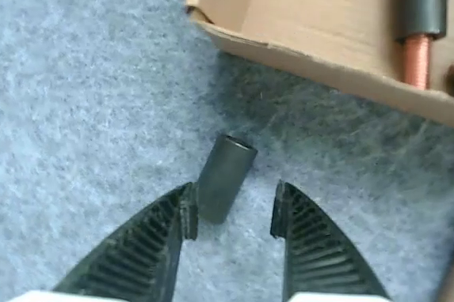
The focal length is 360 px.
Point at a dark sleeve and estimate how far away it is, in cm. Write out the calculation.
Pixel: (225, 177)
Opposite edges: (204, 218), (240, 140)
Size in the image = √((240 - 204)² + (218 - 140)²) = 86 px
Physical size ≈ 3.6 cm
Distance from the camera = focal length · physical size / size in the image = 360 · 3.6 / 86 = 15.1 cm
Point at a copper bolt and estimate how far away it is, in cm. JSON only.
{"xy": [453, 278], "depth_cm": 13.3}
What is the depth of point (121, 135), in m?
0.171
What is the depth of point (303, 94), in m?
0.153
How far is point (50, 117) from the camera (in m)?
0.179
